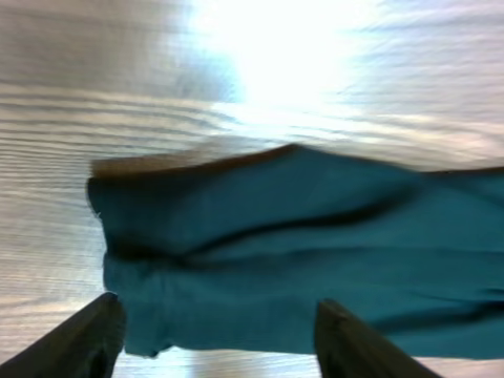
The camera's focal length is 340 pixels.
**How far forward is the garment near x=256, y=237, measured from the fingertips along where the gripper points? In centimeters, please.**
13.4 centimeters

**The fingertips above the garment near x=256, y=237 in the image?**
no

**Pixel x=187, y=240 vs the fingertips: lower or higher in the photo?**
higher

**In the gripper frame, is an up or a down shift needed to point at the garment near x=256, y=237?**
down

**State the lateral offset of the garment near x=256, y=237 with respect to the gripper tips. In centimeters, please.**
2.7 centimeters to the right

